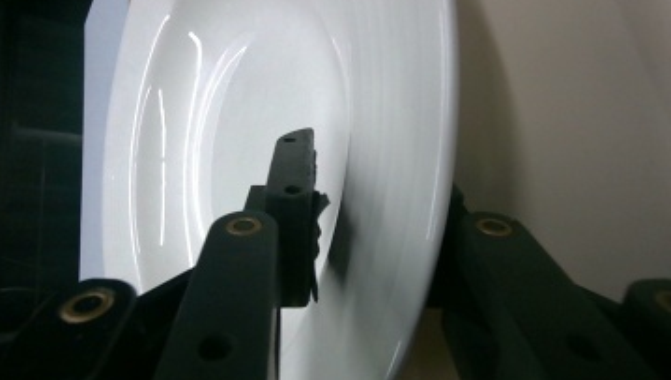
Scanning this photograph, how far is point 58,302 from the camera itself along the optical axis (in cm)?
6.1

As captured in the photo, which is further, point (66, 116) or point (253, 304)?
point (66, 116)

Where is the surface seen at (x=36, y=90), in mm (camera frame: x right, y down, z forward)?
(-898, -297, 1168)

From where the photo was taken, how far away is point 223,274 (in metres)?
0.066

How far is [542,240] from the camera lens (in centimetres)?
7.8

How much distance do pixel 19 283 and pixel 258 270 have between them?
1578mm

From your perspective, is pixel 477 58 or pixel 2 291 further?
pixel 2 291

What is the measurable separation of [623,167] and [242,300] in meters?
0.069

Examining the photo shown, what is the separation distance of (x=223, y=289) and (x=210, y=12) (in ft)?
0.521

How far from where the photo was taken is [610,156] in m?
0.075

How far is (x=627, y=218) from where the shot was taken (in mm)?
73

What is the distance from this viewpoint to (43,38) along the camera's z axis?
1.132 meters

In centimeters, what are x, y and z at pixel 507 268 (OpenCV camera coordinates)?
(2.7, 1.3, 6.6)

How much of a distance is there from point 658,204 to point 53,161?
154.4cm

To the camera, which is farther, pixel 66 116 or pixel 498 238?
pixel 66 116

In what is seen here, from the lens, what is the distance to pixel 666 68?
69 mm

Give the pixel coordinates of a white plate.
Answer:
[232, 98]

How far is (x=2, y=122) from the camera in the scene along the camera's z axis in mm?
1104
